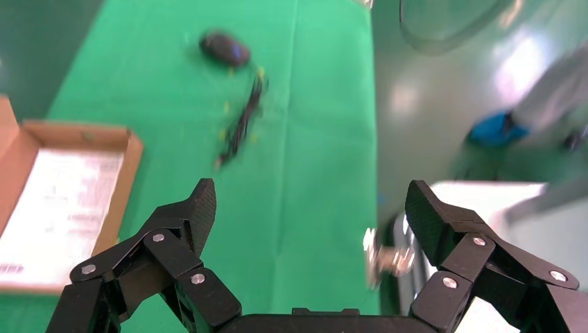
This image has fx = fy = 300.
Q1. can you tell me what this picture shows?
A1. a black two-fingered gripper is held over a green-covered table with a dark mouse and its bundled cable, next to a cardboard box.

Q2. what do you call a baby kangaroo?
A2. a joey

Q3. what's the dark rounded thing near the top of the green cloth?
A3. a computer mouse

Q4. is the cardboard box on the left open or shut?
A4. the box is open.

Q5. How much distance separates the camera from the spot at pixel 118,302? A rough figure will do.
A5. 4 inches

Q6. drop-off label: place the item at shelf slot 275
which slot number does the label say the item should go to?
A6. slot 275

